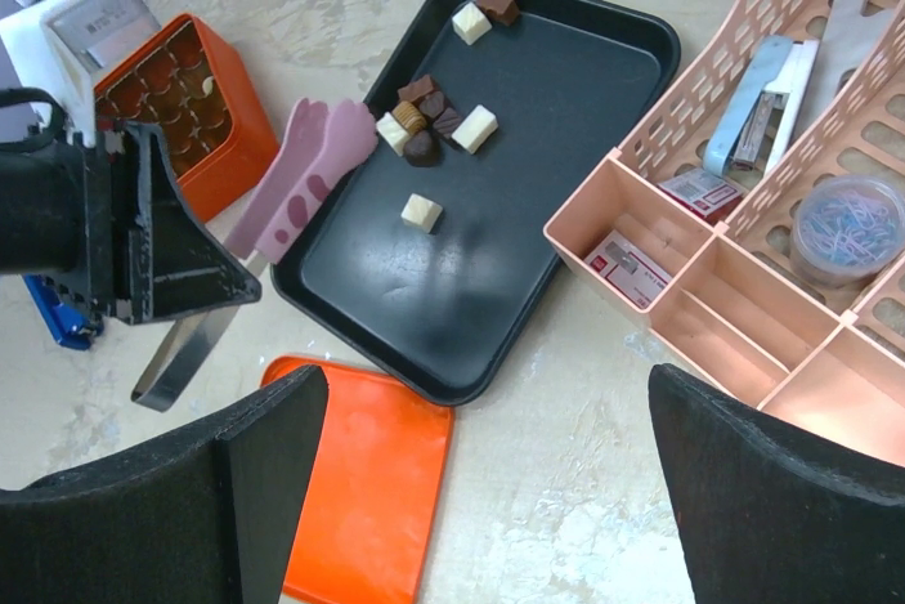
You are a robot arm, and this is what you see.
In this wrist photo, which way must the peach organizer at x=851, y=340 be shifted sideways to sit at the horizontal centre? left
which way to slide the black tray at x=422, y=296 so it lines up with the gripper, left or right in the photo? right
If the gripper's fingertips can go 57 centimetres, is the chocolate at x=422, y=147 too far away to reach in a straight line? No.
in the photo, does the black tray at x=422, y=296 have to go down or up to get to the chocolate at x=422, y=147? up
to bring the black tray at x=422, y=296 to the peach organizer at x=851, y=340, closer to camera or farther from camera? closer
Relative to the photo, should the chocolate at x=422, y=147 be pushed down or up so it arrives at the peach organizer at x=851, y=340? down
